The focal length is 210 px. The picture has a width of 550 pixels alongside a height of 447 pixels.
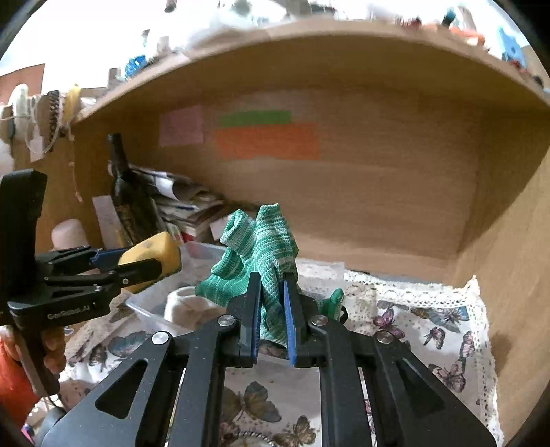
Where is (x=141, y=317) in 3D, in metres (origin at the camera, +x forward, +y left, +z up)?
(0.225, 0.169, -0.119)

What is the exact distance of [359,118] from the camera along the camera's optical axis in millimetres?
292

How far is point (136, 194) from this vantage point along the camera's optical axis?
32.3 cm

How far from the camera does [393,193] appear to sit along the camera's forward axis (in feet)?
1.06

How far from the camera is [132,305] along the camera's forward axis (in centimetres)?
21.6

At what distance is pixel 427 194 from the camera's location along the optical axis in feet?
0.97

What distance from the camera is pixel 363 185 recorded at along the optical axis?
341mm

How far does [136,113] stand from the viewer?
36.2cm

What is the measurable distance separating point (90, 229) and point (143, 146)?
0.27 meters

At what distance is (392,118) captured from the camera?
0.883 feet

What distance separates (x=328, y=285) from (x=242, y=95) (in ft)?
1.24

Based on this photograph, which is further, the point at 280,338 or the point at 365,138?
the point at 365,138

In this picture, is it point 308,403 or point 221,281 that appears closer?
point 221,281

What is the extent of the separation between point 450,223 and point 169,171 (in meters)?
0.64

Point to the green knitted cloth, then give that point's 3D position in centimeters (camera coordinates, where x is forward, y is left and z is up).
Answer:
(258,248), at (11.9, 0.6, -1.1)

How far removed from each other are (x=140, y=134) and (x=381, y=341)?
642mm

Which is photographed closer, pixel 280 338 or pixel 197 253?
pixel 280 338

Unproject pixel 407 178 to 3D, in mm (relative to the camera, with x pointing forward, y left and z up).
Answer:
(302, -237, 85)
